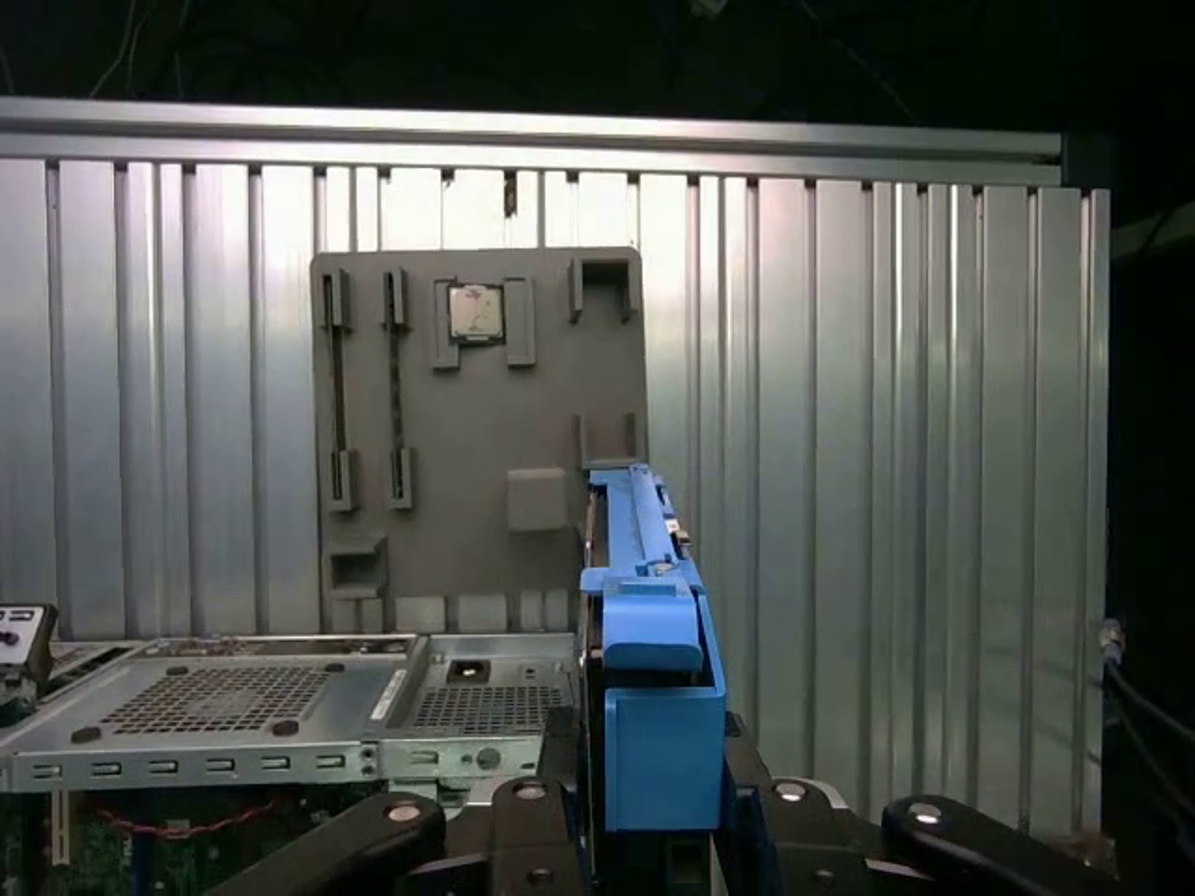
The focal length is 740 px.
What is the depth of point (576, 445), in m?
0.467
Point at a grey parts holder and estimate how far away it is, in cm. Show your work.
Location: (482, 374)
Endpoints: (476, 251), (486, 595)
Apparent span = √((486 − 476)² + (595 − 251)²) = 344 px
Actual span ≈ 21.5 cm
Depth = focal length × actual span ÷ apparent span = 740 × 21.5 ÷ 344 = 46.2 cm
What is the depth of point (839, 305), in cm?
49.2
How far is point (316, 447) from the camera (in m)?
0.459
